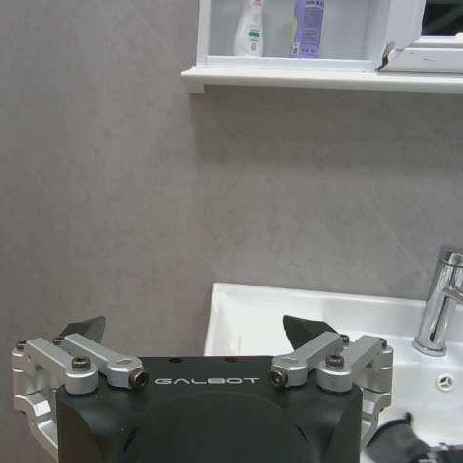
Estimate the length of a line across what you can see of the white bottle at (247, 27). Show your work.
True span ≈ 3.9 cm
Endpoints: (238, 27), (263, 28)
Span in the image = √((263 - 238)² + (28 - 27)²) = 25 px
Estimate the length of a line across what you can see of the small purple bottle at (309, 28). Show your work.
True span ≈ 4.3 cm
Endpoints: (294, 27), (322, 30)
Span in the image = √((322 - 294)² + (30 - 27)²) = 28 px
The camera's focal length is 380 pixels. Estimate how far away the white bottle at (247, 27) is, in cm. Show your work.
Distance = focal length × true span / span in the image = 380 × 3.9 / 25 = 59.3 cm
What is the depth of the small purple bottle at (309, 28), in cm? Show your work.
Distance = focal length × true span / span in the image = 380 × 4.3 / 28 = 58.4 cm
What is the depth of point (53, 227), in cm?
79.1
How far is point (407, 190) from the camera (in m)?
0.69
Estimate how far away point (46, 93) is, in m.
0.73
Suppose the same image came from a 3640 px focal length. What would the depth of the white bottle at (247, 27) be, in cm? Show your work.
Distance = focal length × true span / span in the image = 3640 × 3.9 / 25 = 567.8 cm
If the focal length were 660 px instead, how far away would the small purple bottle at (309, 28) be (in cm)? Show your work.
Distance = focal length × true span / span in the image = 660 × 4.3 / 28 = 101.4 cm
